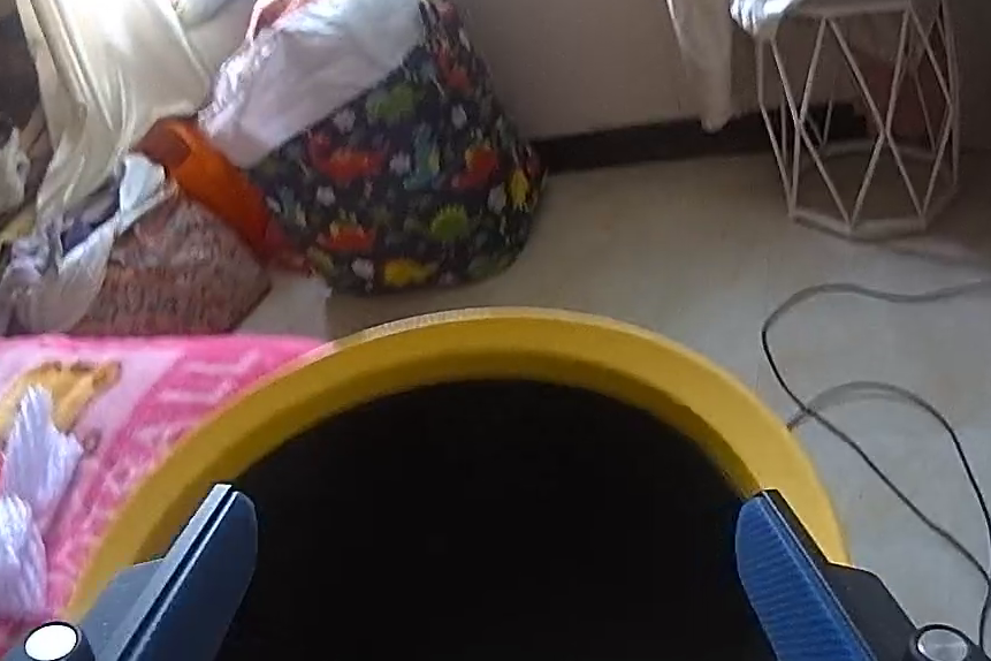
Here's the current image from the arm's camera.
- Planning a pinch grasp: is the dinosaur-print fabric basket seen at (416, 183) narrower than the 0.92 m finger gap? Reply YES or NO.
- YES
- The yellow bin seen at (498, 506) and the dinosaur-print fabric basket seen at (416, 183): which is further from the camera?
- The dinosaur-print fabric basket sits farther back.
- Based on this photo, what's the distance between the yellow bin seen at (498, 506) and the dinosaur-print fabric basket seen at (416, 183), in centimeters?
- I'd say 97.4 cm.
